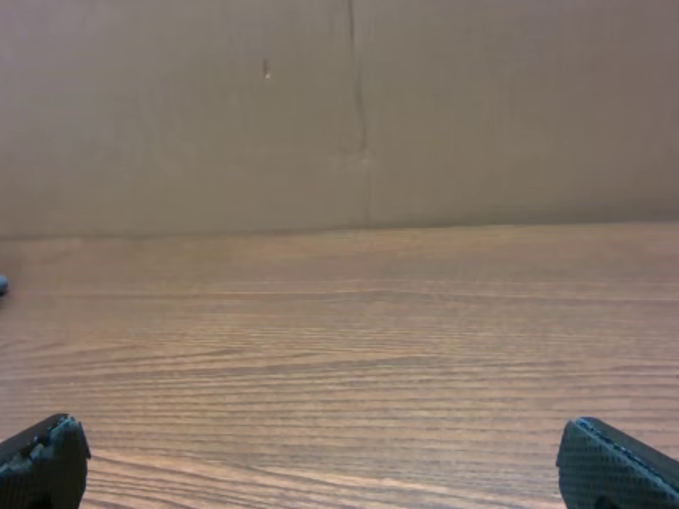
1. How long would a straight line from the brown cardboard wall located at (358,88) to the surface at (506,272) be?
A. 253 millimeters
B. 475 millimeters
A. 253 millimeters
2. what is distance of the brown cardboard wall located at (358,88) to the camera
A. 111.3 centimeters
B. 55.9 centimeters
B. 55.9 centimeters
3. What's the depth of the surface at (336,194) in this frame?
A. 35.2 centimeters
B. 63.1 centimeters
B. 63.1 centimeters
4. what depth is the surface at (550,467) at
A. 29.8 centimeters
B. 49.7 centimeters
A. 29.8 centimeters
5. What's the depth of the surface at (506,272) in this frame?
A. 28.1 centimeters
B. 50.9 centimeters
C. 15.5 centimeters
B. 50.9 centimeters
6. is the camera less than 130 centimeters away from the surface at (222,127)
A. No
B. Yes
B. Yes
